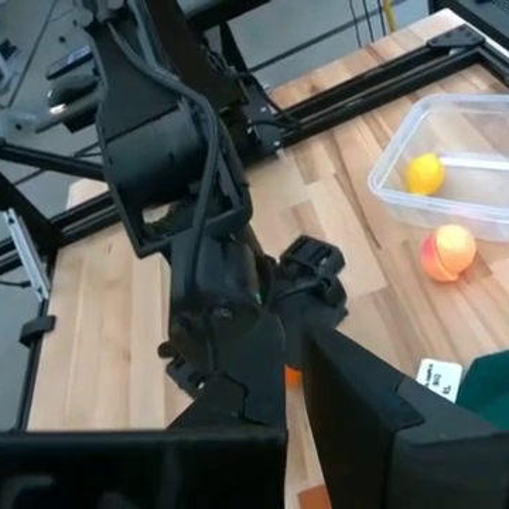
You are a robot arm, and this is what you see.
Question: To push the peach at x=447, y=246 out of the shot without it ever being centred, should the camera turn right or left?
Answer: left

Question: Pulling the peach toward the side edge of the photo it's closest to: right or left?
Answer: right

Question: If the photo is trimmed a little at a time from the bottom, which of the peach or the white card at x=437, y=376 gets cut off first?
Answer: the white card

